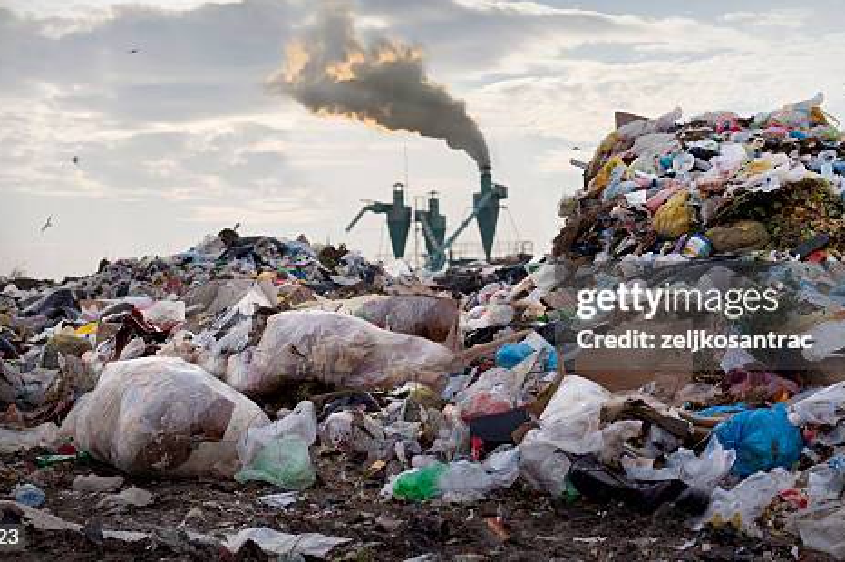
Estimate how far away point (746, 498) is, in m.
4.01
